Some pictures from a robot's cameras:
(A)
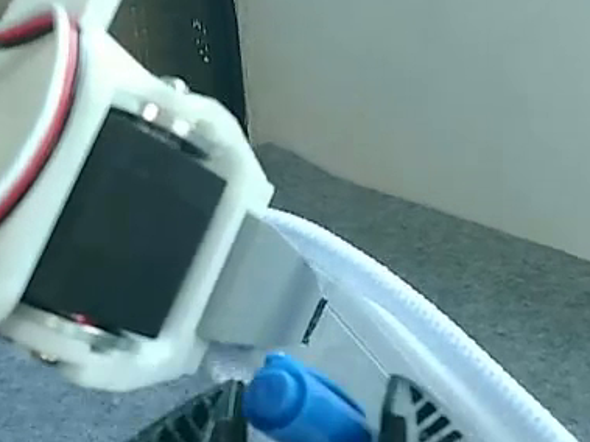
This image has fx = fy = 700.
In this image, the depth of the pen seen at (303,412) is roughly 11 cm.
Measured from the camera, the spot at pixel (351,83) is 62 cm away.
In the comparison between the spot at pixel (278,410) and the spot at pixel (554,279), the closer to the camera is the spot at pixel (278,410).
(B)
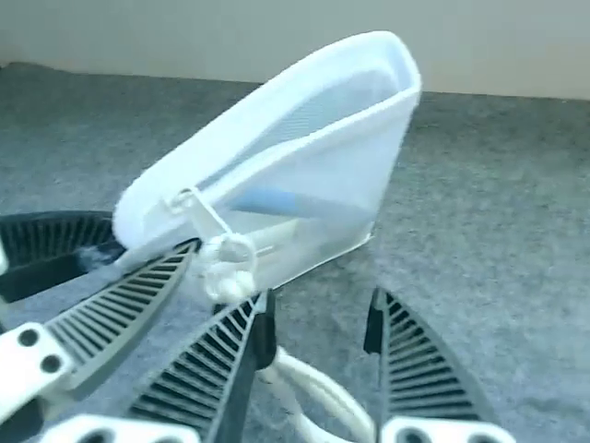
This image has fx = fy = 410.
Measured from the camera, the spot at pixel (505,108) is 44 cm away.
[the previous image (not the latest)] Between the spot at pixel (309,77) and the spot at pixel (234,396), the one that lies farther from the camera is the spot at pixel (309,77).
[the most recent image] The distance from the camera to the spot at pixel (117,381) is 30 cm.
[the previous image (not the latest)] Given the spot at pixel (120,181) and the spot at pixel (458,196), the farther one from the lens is the spot at pixel (458,196).
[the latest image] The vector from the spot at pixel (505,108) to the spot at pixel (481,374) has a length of 30 cm.
